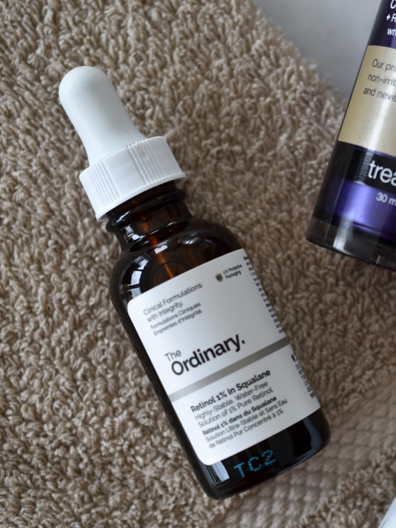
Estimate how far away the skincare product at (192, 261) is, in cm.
30.5
